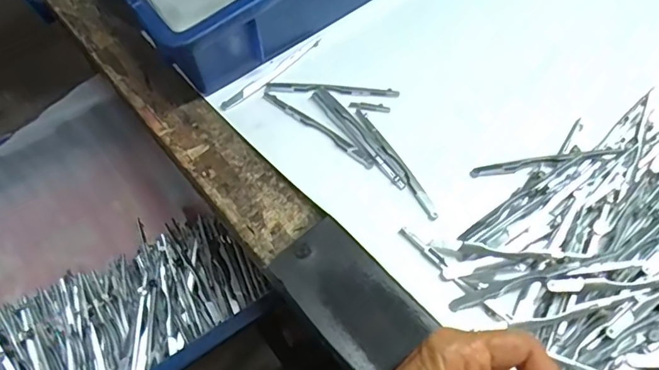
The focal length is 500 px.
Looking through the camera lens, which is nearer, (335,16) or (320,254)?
(320,254)

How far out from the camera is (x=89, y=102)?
0.519 m

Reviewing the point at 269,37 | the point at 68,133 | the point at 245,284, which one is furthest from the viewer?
the point at 68,133

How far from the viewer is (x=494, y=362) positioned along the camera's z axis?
23.3cm

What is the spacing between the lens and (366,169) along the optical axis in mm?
361

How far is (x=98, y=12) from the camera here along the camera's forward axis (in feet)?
1.484

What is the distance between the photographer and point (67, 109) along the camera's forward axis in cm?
51.4

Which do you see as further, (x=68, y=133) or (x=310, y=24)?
(x=68, y=133)

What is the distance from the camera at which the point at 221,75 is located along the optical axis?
38.4cm

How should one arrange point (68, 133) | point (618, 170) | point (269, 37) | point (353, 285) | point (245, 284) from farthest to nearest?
point (68, 133) → point (245, 284) → point (269, 37) → point (618, 170) → point (353, 285)

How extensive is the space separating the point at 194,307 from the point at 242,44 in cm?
23.6

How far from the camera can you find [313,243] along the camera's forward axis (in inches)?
12.75

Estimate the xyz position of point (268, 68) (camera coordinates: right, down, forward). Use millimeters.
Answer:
(-49, -94, 406)

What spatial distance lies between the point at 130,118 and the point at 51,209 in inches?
5.82

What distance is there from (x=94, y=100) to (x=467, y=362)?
0.454 m

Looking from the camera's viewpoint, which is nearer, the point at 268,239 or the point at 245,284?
the point at 268,239

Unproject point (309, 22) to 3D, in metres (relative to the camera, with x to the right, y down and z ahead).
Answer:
(-0.016, -0.130, 0.405)

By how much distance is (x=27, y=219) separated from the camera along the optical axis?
0.571 meters

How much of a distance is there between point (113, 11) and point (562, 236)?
0.410 metres

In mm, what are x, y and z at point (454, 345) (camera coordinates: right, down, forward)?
(57, 74, 231)

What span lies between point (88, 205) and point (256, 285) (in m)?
0.266

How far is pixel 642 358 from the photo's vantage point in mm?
287

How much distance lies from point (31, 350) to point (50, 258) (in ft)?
0.468
